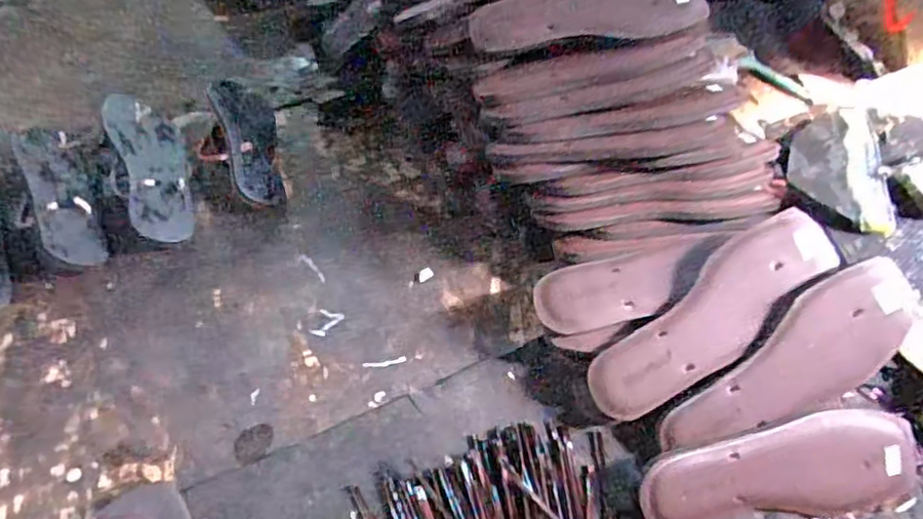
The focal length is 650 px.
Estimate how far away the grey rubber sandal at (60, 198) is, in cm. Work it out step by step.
Edges: (41, 128), (79, 267)
Real size ≈ 17.5 cm
Apparent size = √((79 − 41)² + (267 − 128)²) = 144 px
Depth = focal length × real size ÷ apparent size = 650 × 17.5 ÷ 144 = 79.0 cm
